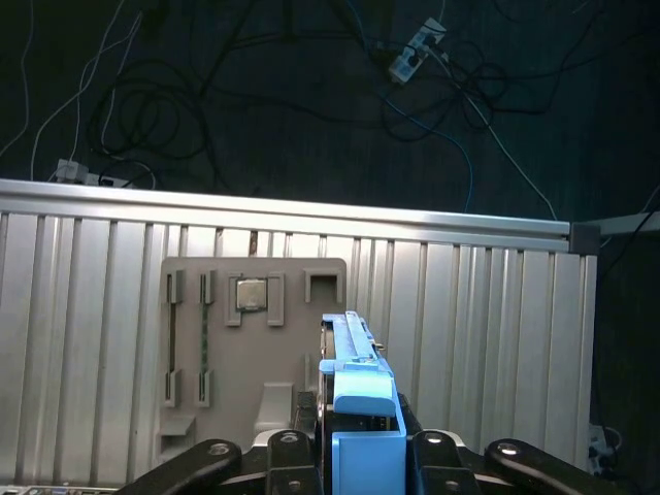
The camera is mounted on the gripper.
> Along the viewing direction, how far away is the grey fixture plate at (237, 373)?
45.6 centimetres.
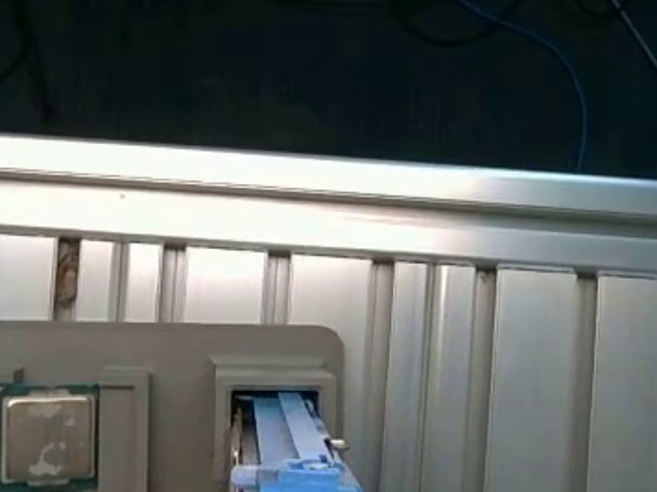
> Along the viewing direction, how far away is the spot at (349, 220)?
28.4 centimetres.
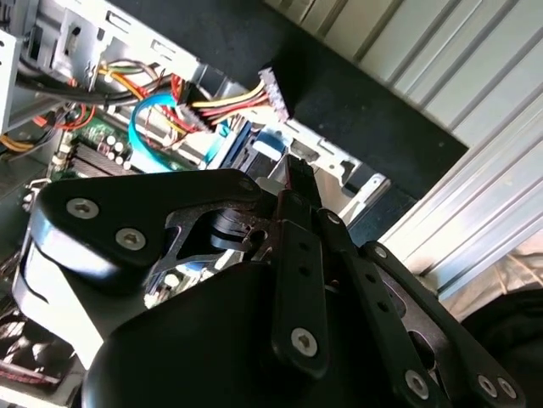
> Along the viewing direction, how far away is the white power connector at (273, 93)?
13.9 centimetres.
